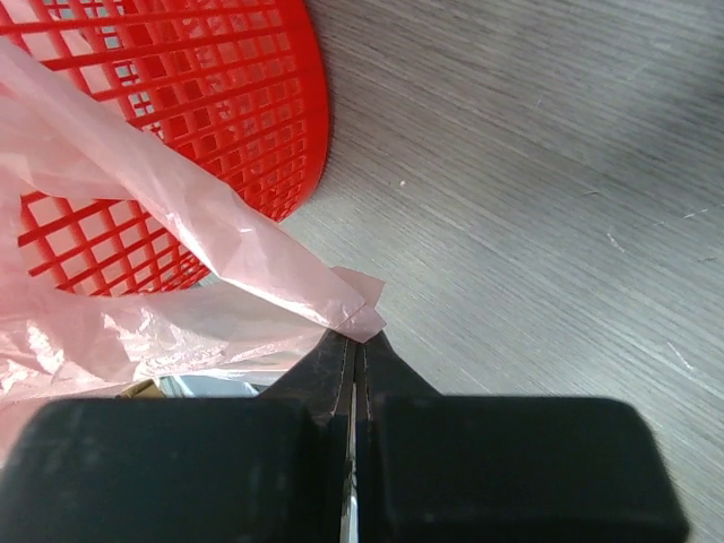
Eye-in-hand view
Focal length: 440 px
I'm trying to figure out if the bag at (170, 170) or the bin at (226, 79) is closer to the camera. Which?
The bag.
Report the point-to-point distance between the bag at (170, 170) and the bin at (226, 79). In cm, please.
7.2 cm.
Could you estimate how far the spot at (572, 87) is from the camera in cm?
14.0 cm.
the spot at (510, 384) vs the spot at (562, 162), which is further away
The spot at (510, 384).
